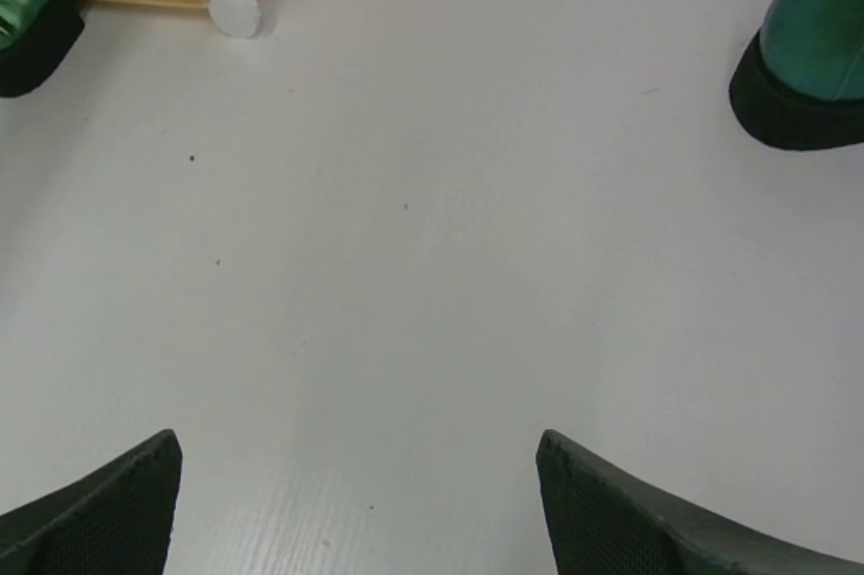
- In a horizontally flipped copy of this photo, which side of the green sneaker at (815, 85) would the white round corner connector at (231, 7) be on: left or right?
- Right
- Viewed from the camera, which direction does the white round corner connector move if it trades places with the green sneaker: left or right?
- Right
